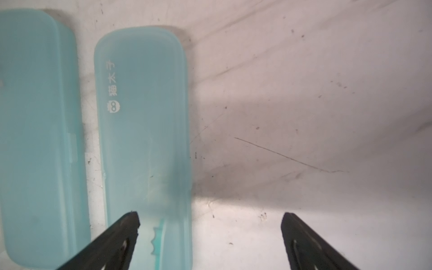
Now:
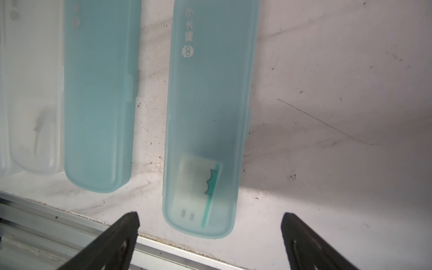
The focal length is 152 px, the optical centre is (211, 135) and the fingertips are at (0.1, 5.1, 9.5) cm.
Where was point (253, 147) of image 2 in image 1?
[218, 190]
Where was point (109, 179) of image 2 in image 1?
[62, 251]
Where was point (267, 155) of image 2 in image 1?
[234, 196]
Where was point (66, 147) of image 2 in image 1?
[5, 224]
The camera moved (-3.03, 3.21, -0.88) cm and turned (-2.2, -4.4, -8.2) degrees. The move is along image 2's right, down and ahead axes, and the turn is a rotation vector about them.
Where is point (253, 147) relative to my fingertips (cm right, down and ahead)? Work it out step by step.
Match in image 1: (218, 190)
Lens distortion: small
Without the rotation = (218, 190) rotated by (2.2, 4.4, 8.2) degrees = (222, 185)
Parallax in y = 185 − 147 = 38 px
Pixels from centre = 185 − 135 = 50 px
Depth = (focal length × move down − pixels from centre × move ahead) ÷ parallax = (152 × 3.21 − 50 × (-0.88)) ÷ 38 = (487.92 − (-44)) ÷ 38 = 531.92 ÷ 38 = 14.0 cm
Right of the camera = (x − centre x) × depth ÷ focal length = (253 − 211) × 14.0 ÷ 152 = 3.9 cm
Down from the camera = (y − centre y) × depth ÷ focal length = (147 − 135) × 14.0 ÷ 152 = 1.1 cm
Offset = (right, down, depth) − fingertips = (3.9, 1.1, 14.0) − (0.1, 5.1, 9.5) = (3.8, -4.0, 4.5) cm
Would closing now pinch that exact spot? no
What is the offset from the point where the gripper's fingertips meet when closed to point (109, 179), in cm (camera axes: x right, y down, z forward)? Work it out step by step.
Match in image 1: (62, 251)
Lens distortion: small, but non-square pixels can throw off triangulation
Estimated depth ≈ 16.1 cm
Right of the camera ≈ -10.8 cm
Down from the camera ≈ 4.4 cm
Offset = (right, down, depth) − fingertips = (-10.8, 4.4, 16.1) − (0.1, 5.1, 9.5) = (-10.9, -0.7, 6.6) cm
Would closing now pinch that exact spot? no
